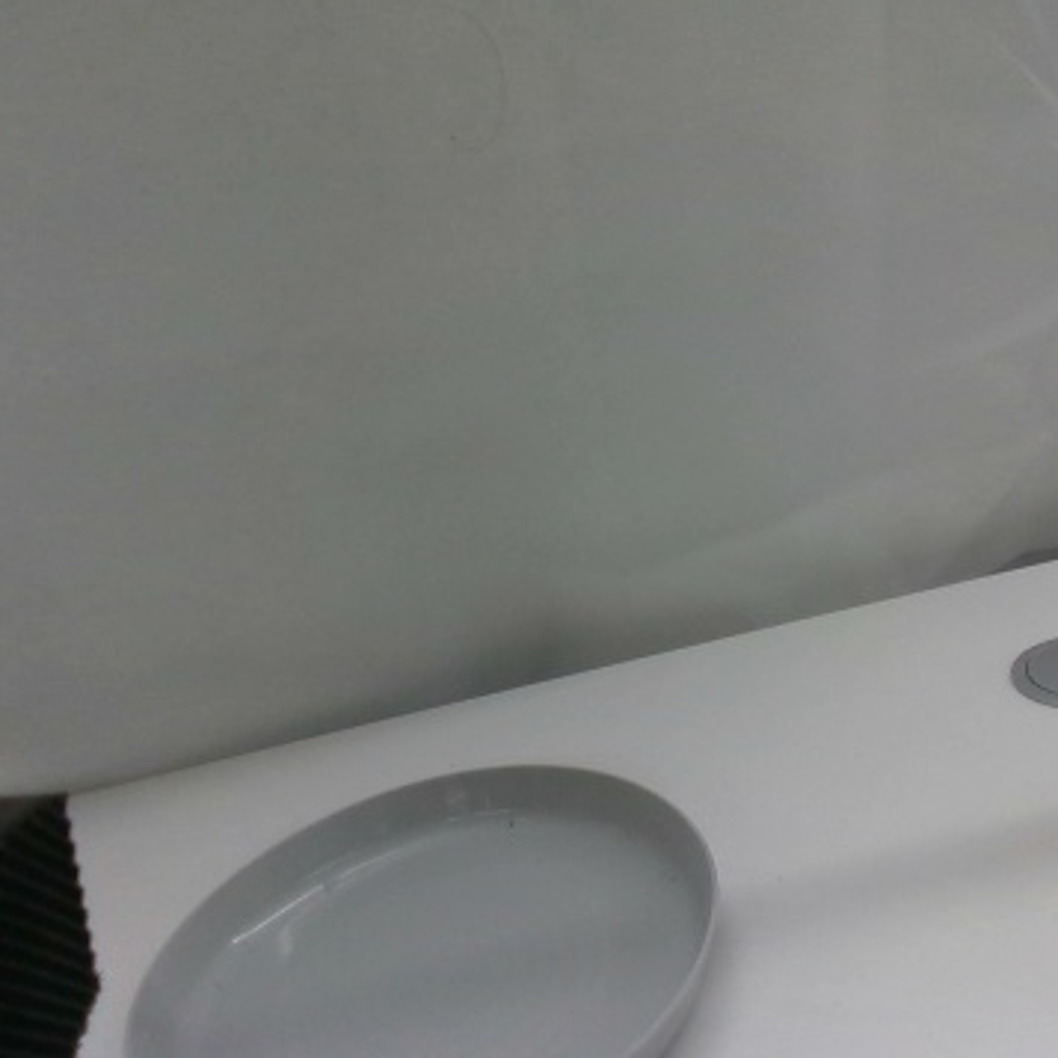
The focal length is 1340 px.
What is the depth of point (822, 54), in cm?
56.5
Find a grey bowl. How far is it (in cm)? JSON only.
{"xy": [431, 926], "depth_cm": 45.5}
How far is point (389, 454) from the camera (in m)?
0.59
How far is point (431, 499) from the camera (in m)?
0.60
